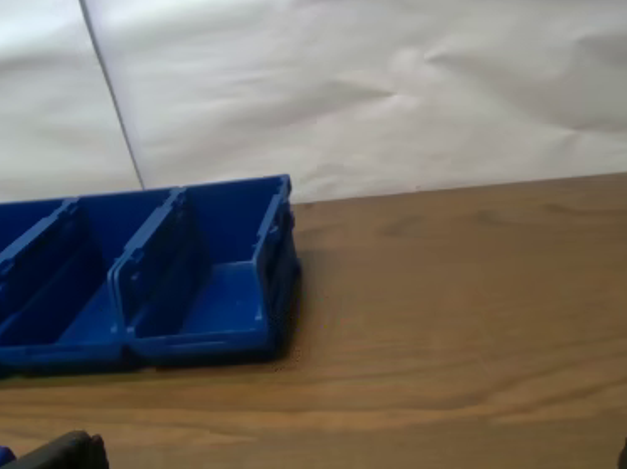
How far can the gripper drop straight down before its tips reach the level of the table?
0.171 m
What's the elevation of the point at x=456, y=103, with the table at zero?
0.096 m
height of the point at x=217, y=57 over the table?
0.166 m
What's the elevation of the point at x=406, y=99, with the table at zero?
0.105 m
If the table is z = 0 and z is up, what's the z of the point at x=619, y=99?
0.084 m
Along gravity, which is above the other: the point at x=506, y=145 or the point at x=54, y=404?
the point at x=506, y=145
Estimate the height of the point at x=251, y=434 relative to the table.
0.000 m
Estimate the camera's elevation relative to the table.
0.248 m
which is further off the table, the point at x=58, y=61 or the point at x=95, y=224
the point at x=58, y=61
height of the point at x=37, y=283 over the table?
0.051 m
